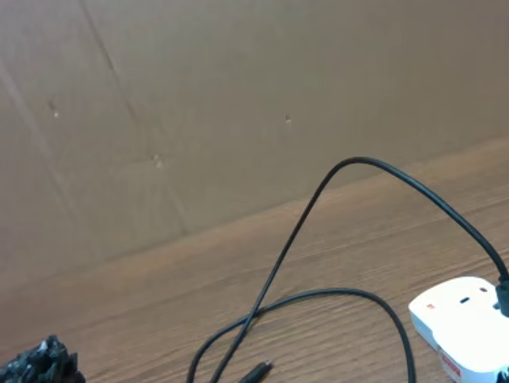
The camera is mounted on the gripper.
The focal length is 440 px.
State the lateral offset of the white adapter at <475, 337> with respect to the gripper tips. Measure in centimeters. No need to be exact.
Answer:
right 10
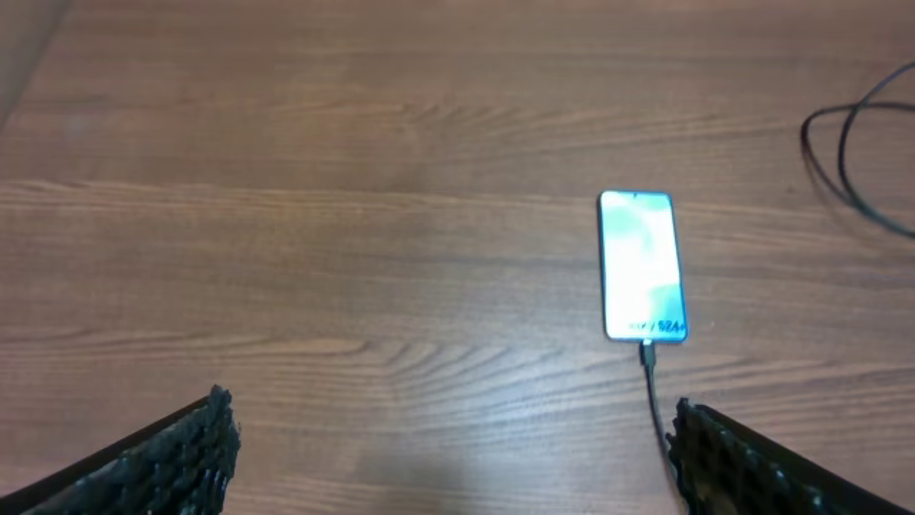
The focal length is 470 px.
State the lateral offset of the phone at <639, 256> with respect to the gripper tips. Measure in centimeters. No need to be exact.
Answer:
right 18
